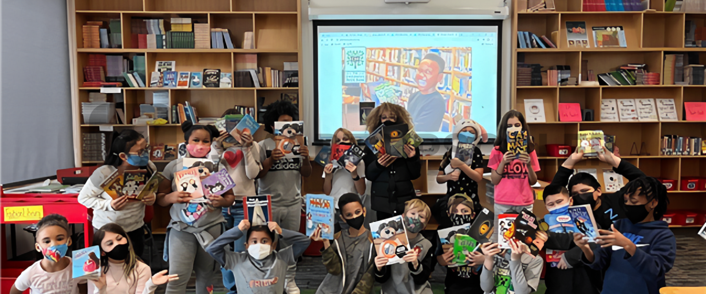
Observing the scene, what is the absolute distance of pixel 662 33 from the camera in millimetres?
5332

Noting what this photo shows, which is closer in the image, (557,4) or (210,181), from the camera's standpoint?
(210,181)

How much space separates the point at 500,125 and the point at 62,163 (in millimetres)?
4433

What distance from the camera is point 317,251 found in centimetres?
440

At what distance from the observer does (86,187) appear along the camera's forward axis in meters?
2.65

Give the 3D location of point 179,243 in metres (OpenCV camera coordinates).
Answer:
(-0.97, 0.54, 2.67)

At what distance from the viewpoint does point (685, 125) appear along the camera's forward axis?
5430 millimetres

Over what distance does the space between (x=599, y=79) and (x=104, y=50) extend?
17.4ft

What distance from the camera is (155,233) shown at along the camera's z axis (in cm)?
493

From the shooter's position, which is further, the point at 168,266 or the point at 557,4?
the point at 557,4

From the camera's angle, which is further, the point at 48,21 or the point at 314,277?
the point at 48,21

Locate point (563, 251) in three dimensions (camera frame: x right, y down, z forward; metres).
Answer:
(1.09, 0.54, 2.47)

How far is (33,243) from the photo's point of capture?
4.08 meters

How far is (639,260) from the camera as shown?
2.15 metres

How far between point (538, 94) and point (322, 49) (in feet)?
8.01

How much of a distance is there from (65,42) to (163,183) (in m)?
3.28

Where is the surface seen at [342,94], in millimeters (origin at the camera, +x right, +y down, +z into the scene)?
(-110, -568, 5164)

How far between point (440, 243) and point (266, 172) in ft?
3.91

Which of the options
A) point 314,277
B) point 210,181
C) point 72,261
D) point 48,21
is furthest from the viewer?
point 48,21

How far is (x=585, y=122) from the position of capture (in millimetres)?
5117

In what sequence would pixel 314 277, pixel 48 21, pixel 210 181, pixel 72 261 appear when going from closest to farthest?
pixel 72 261 → pixel 210 181 → pixel 314 277 → pixel 48 21

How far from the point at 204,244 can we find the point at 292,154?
2.57 feet

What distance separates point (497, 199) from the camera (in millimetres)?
3016
